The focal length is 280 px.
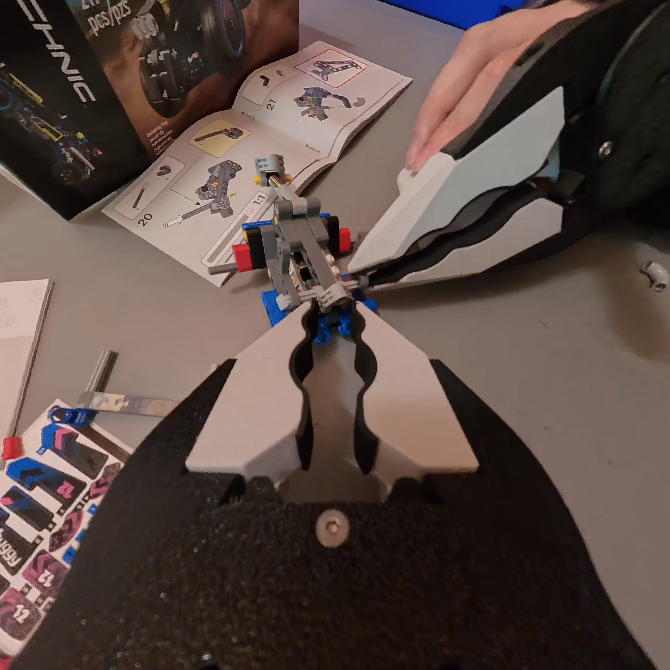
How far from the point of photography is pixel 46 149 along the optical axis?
0.499 feet

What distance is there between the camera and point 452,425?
7.4 cm

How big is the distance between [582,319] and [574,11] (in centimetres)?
15.2

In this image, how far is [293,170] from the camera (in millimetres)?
200

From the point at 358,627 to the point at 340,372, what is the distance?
0.122 metres

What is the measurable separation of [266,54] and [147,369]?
0.891 ft

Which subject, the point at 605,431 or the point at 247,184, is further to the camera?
the point at 247,184

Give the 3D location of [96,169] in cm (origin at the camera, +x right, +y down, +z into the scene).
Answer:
(-15.0, -10.4, 17.7)

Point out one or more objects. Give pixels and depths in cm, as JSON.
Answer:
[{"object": "small brick model", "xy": [297, 253], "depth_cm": 15.1}, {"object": "grey table", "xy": [507, 380], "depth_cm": 16.3}, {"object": "dark box", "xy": [109, 72], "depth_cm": 15.3}, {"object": "sticker sheet", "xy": [43, 507], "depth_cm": 12.9}, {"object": "metal strip", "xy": [127, 402], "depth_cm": 13.4}, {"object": "open booklet", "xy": [253, 145], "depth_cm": 21.0}]

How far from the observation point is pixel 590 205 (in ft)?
0.442

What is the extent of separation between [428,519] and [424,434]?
23 millimetres

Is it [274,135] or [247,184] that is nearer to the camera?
[247,184]

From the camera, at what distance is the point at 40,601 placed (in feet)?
0.384

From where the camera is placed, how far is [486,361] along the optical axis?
6.57 inches

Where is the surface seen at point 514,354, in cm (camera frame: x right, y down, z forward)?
(10.8, 1.2, 16.9)

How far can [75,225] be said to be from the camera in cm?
18.5

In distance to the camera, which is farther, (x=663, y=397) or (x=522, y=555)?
(x=663, y=397)

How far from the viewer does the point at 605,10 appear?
0.089 m
